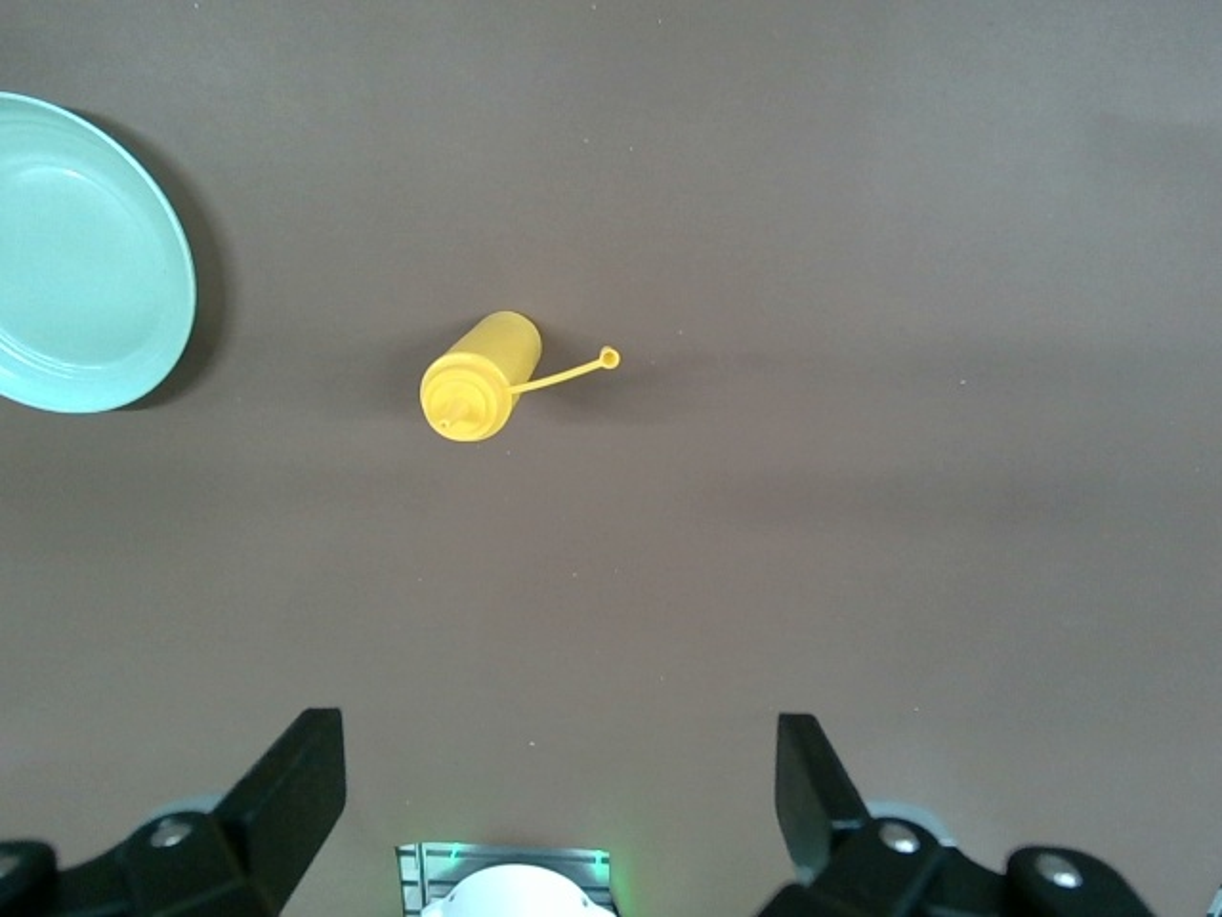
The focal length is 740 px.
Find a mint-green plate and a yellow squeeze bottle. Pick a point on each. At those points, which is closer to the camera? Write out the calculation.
Mint-green plate: at (96, 256), depth ≈ 48.7 cm
Yellow squeeze bottle: at (472, 383), depth ≈ 37.0 cm
Comparison: 37.0 < 48.7
Answer: yellow squeeze bottle
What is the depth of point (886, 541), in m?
0.558
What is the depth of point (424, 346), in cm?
51.0
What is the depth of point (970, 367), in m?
0.509
